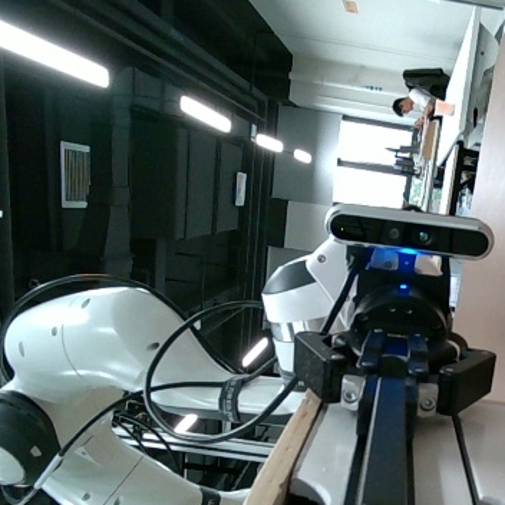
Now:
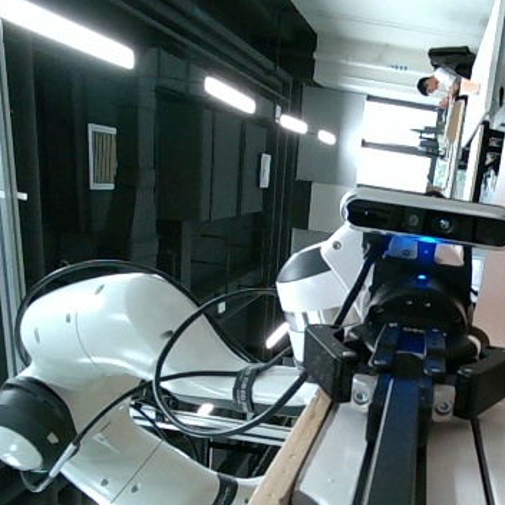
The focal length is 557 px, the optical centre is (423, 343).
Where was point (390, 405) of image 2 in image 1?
[380, 400]
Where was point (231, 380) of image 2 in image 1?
[217, 391]
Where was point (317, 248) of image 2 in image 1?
[302, 261]
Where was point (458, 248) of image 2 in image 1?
[436, 259]
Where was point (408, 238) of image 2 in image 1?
[389, 250]
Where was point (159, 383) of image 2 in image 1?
[150, 393]
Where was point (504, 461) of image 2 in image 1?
[484, 453]
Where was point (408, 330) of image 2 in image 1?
[391, 336]
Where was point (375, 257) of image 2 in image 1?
[358, 269]
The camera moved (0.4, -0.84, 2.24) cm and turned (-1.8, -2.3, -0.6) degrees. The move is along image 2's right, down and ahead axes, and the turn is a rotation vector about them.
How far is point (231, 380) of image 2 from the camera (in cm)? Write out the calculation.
Same point in image 1: (217, 391)
Lens distortion: small
Corrected for the turn = (217, 391) rotated by (1.8, 2.3, 0.6) degrees = (242, 371)
Shift in x = 242 − 231 = 11 px
Pixels from centre = 242 − 423 = -181 px
Depth = (focal length × move right − pixels from centre × move ahead) ÷ shift = (557 × 0.4 − (-181) × 2.24) ÷ 11 = (222.8 − (-405.44)) ÷ 11 = 628.24 ÷ 11 = 57.1 cm
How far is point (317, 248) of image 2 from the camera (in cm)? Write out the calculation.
Same point in image 1: (302, 261)
Lens distortion: small
Corrected for the turn = (302, 261) rotated by (1.8, 2.3, 0.6) degrees = (326, 243)
Shift in x = 326 − 317 = 9 px, too small to triangulate
Estimated depth ≈ 47.1 cm
